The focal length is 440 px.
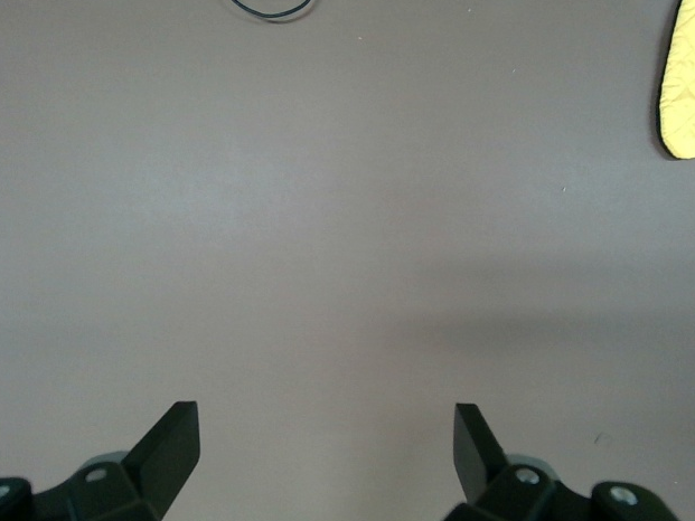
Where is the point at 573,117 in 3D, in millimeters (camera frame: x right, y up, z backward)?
(318, 201, -604)

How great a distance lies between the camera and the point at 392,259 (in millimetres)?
626

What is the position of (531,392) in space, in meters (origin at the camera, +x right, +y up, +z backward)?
(0.274, -0.198, -0.639)

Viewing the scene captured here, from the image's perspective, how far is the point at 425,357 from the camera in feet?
2.09

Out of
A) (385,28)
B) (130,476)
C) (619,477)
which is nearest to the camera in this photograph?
(130,476)

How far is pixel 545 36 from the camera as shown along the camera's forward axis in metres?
0.60

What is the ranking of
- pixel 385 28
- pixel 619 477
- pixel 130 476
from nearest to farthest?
pixel 130 476 → pixel 385 28 → pixel 619 477

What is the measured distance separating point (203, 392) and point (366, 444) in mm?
259

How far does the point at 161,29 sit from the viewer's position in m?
0.61

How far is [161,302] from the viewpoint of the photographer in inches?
25.26

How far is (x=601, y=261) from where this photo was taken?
2.033 ft

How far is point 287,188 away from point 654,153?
52.4 centimetres

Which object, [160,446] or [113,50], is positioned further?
[113,50]

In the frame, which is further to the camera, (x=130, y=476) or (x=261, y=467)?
(x=261, y=467)

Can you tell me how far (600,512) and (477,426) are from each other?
0.134 ft

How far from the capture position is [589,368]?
0.63 metres

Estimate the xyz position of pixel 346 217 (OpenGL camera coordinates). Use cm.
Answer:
(-0.2, 6.2, -62.3)

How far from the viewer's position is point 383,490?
0.66 meters

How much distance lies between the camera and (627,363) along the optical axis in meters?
0.63

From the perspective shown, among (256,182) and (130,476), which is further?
(256,182)

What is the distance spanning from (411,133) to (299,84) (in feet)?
0.56

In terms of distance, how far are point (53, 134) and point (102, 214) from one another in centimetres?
13.1

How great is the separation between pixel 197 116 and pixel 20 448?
0.57 meters
